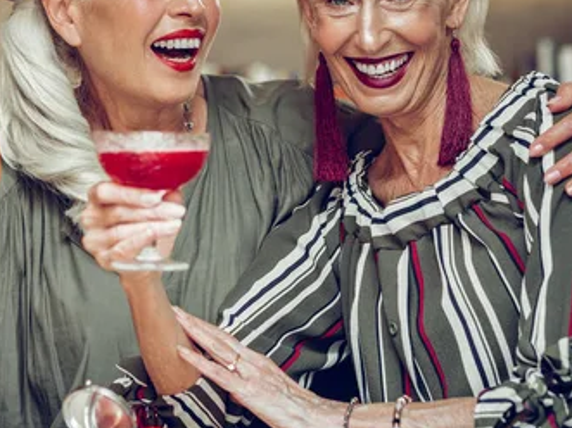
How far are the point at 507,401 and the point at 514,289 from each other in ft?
0.73

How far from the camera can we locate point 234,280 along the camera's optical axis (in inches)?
101

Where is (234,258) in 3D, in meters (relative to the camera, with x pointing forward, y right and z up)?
(2.58, -0.09, -0.08)

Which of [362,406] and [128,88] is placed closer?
[362,406]

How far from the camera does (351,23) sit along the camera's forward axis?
222cm

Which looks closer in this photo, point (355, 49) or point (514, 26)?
point (355, 49)

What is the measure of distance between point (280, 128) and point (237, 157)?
11 centimetres

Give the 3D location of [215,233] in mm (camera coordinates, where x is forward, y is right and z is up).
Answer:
(2590, -121, -34)

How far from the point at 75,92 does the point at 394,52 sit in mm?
704

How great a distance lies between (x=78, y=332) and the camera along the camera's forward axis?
8.27 feet

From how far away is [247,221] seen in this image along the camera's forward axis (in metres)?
2.61

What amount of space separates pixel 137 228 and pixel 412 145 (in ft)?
2.20

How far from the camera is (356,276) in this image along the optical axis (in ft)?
7.50

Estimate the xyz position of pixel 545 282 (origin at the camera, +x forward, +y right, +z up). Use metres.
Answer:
(2.03, 0.34, -0.09)

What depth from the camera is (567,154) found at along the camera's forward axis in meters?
2.10

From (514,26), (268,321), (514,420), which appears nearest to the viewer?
(514,420)

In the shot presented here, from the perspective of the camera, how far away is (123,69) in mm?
2479

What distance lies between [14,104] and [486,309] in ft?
3.02

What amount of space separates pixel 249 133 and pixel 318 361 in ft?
1.68

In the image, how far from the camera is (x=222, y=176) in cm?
264

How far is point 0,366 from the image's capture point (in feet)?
8.25

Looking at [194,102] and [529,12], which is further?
[529,12]

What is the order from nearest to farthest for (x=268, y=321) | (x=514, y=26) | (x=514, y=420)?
(x=514, y=420)
(x=268, y=321)
(x=514, y=26)
